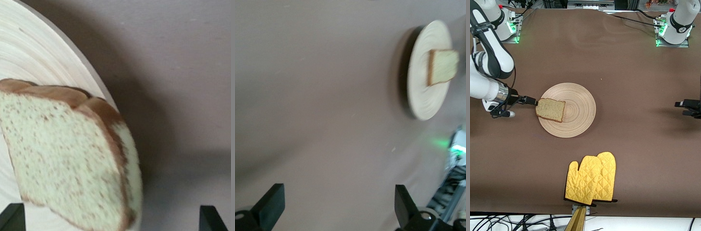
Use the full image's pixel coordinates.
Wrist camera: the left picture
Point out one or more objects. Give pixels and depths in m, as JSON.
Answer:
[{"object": "bread", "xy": [71, 157], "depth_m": 0.204}]

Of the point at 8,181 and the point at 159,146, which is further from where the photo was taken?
the point at 8,181

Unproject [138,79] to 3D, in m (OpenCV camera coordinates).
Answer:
(0.018, -0.027, 0.221)

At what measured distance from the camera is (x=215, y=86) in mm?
195

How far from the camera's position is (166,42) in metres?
0.201

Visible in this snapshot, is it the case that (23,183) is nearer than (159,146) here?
No

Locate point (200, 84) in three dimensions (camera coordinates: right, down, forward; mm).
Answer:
(59, -21, 199)

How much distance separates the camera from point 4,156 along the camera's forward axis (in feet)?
1.006

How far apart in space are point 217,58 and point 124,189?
10.3 cm

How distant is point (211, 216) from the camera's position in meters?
0.132

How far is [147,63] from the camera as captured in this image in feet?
0.701

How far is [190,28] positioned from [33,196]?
0.188 metres

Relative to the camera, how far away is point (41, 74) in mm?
233

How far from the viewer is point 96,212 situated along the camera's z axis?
20.7cm

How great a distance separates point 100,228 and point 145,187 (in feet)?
0.187

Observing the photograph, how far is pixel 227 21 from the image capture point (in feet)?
0.584

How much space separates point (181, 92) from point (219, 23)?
0.054m

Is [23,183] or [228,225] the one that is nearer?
[228,225]
